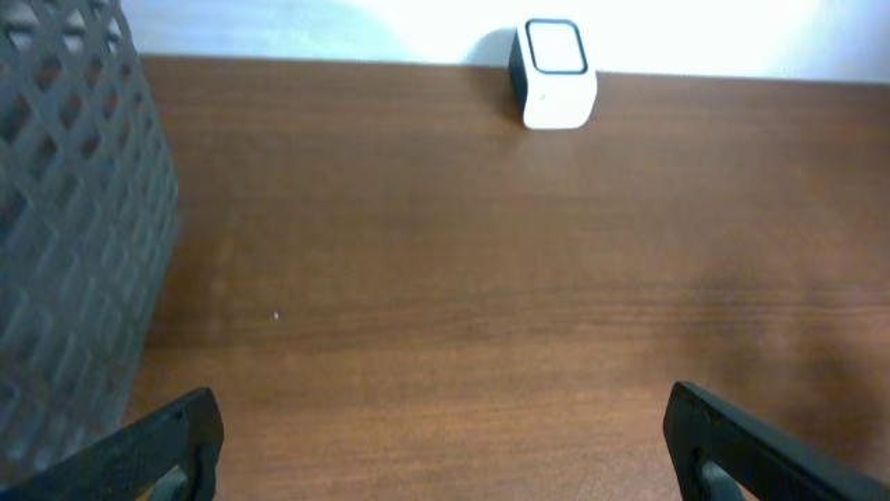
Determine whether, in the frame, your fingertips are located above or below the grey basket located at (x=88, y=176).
below

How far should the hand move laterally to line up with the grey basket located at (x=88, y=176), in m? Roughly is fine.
left by 0.20 m

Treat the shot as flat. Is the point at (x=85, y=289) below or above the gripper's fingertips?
above

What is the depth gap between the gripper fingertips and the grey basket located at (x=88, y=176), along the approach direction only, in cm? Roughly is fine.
17 cm

